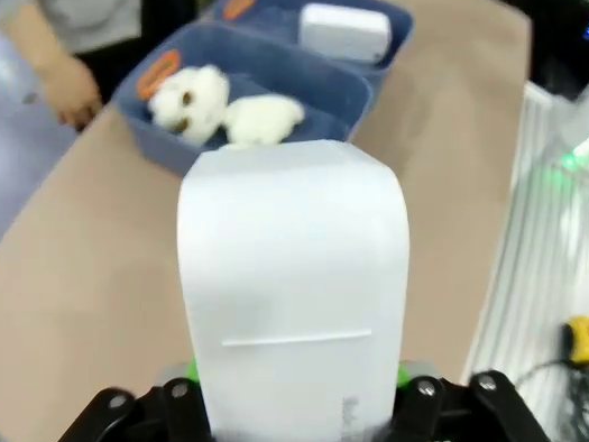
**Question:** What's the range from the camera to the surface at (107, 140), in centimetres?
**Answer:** Roughly 52.3 cm.

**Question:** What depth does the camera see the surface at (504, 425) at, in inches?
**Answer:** Approximately 3.3 in.

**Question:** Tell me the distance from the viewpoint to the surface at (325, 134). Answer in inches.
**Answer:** I'd say 21.6 in.

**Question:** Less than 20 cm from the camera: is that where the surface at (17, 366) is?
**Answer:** no

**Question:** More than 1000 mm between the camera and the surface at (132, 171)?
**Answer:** no

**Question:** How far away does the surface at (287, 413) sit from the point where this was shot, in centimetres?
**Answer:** The camera is 9.1 cm from the surface at (287, 413).

